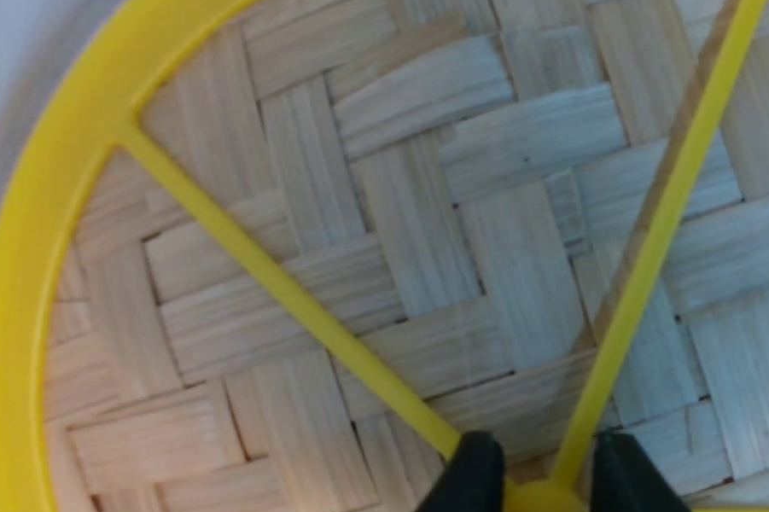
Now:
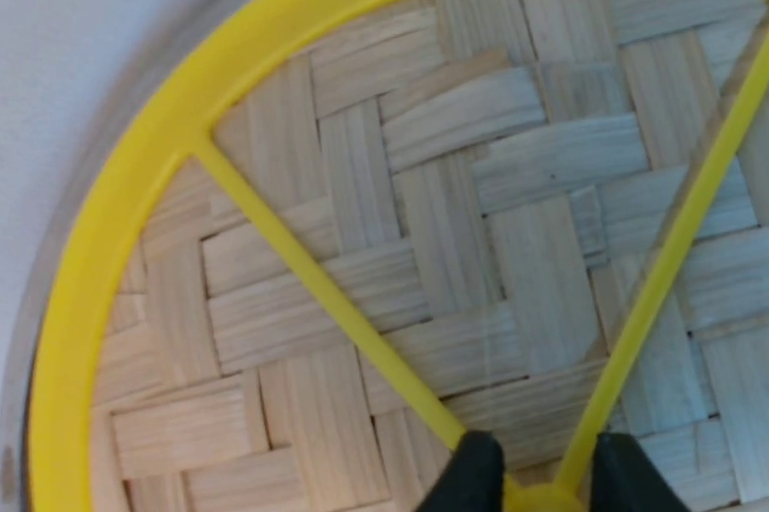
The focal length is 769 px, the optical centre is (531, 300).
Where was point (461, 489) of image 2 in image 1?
on the gripper
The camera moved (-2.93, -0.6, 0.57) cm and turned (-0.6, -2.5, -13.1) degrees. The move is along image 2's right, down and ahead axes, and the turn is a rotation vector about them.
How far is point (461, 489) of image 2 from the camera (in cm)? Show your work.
Same point in image 1: it moves with the camera, so can't triangulate
Depth by eye ≈ 9.6 cm
